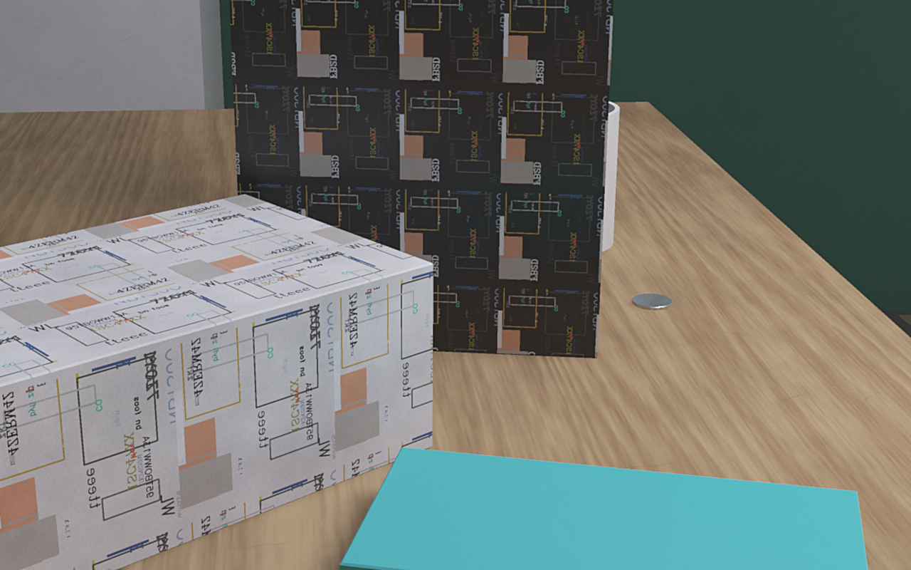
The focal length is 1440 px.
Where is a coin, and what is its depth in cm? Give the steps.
Pixel: (652, 301)
Opposite edges: (632, 301), (672, 301)
Size in pixels = 672 - 632 = 40 px
True size ~ 2.4 cm
Depth = focal length * true size / size in pixels = 1440 * 2.4 / 40 = 86.4 cm
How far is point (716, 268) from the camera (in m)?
0.937
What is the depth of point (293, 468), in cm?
62.9
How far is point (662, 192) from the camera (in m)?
1.105
